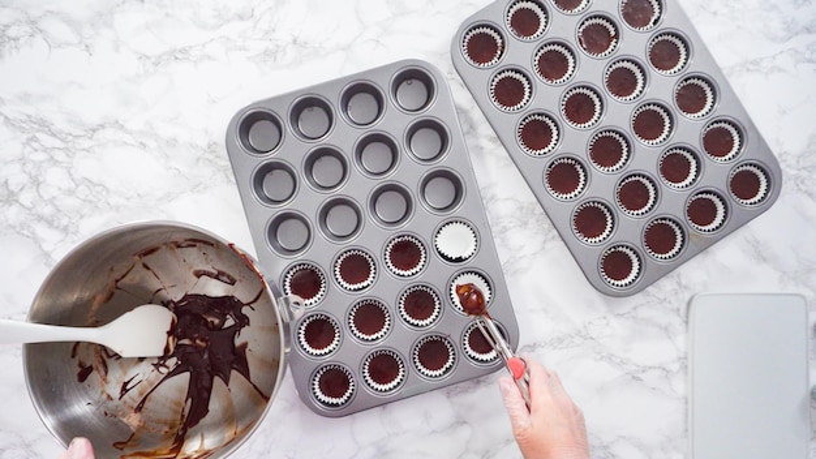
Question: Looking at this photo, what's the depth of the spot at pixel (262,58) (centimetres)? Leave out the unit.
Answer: 104.9

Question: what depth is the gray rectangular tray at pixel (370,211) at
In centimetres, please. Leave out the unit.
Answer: 100.8

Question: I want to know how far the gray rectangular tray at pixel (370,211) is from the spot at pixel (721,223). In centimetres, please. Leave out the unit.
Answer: 43.0

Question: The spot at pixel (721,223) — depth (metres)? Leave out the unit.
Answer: 1.033

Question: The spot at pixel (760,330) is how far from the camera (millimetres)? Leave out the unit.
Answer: 1057

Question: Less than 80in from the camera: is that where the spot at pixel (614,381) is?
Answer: Yes.

